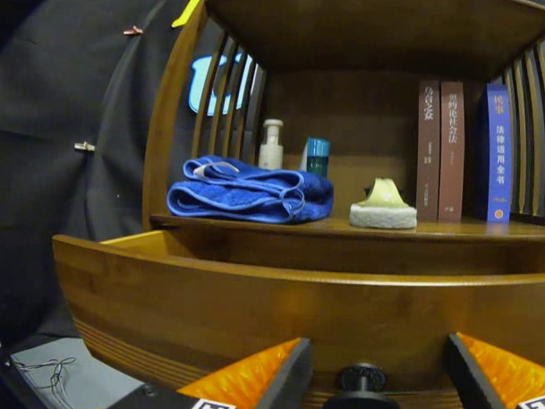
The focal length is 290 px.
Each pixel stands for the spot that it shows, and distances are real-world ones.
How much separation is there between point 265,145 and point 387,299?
45.0 cm

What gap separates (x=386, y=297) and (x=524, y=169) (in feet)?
1.47

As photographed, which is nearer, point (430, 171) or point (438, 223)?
point (438, 223)

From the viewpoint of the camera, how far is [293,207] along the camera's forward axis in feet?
0.97

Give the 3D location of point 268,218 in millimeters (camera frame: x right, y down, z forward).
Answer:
(-4, 17, 307)

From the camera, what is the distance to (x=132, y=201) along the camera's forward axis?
1.15 m

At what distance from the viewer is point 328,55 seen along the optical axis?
545 millimetres

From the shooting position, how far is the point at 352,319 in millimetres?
128

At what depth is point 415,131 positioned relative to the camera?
555 mm

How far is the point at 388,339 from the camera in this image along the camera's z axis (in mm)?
122

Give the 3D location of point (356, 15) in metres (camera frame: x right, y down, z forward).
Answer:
(0.098, -0.354, 0.370)

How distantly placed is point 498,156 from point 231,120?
1.533 feet

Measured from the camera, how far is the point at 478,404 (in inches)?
2.34

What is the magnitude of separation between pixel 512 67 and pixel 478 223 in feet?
1.27

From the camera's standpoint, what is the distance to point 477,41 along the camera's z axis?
1.140ft

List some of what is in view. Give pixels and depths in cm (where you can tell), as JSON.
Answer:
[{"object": "tabletop", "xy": [424, 228]}, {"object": "white bottle", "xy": [270, 145], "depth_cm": 53.0}, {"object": "folded blue towel", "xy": [250, 192], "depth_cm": 32.0}, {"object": "drawer knob", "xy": [361, 403]}]

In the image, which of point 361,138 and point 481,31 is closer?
point 481,31

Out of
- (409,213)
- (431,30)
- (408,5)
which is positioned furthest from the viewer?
(431,30)
